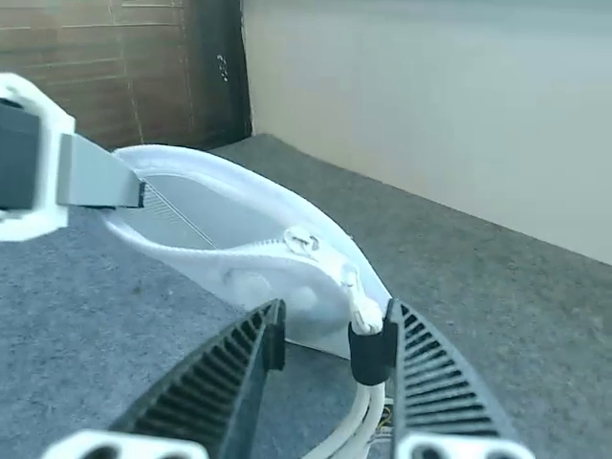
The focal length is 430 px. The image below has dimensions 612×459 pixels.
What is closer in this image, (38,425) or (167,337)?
(38,425)

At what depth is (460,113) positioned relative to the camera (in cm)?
48.2

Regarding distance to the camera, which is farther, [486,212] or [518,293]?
[486,212]

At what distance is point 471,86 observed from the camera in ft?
1.511

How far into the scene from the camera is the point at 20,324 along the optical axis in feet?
1.188

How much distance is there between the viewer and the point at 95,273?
0.422m

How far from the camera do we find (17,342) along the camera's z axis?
13.52 inches

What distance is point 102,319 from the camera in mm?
365

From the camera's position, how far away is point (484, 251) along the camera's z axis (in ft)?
1.459

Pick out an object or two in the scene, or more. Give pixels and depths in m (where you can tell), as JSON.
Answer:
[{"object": "dark wooden panel", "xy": [123, 66], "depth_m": 0.631}, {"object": "black bead", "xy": [368, 345]}, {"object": "zipper slider", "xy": [303, 238]}, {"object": "pouch", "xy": [229, 225], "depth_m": 0.199}]

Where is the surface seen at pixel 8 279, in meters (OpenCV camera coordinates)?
(-0.296, 0.048, 0.414)

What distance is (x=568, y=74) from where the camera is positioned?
0.389 metres

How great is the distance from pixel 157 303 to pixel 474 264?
301 mm

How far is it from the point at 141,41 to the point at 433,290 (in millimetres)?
546

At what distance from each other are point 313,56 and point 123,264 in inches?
15.11

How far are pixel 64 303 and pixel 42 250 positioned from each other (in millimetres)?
109

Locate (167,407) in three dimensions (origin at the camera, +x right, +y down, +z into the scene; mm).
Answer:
(-28, 34, 83)

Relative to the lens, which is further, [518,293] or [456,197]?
[456,197]
